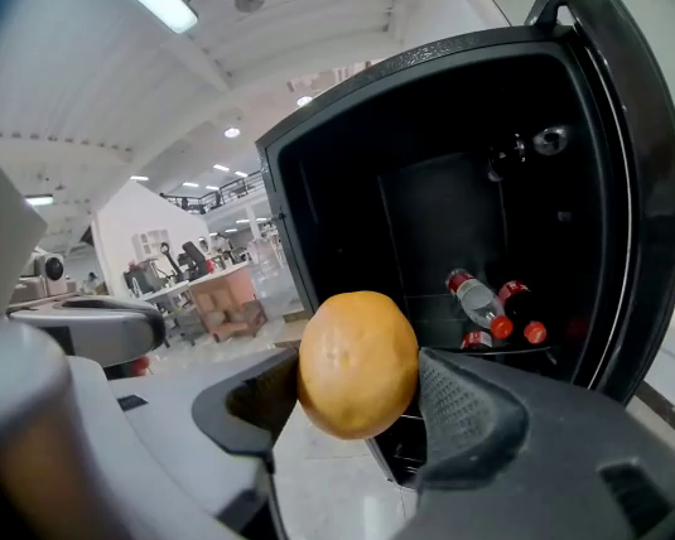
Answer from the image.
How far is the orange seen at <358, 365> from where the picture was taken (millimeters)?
93 millimetres
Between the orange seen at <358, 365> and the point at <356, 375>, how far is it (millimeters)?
5 millimetres
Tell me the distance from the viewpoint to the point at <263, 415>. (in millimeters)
80 millimetres
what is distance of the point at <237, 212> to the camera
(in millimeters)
6577 millimetres
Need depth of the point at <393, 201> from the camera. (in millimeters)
454 millimetres
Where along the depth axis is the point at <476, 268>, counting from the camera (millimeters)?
409 millimetres
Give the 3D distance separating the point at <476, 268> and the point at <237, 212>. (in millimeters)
7691 millimetres
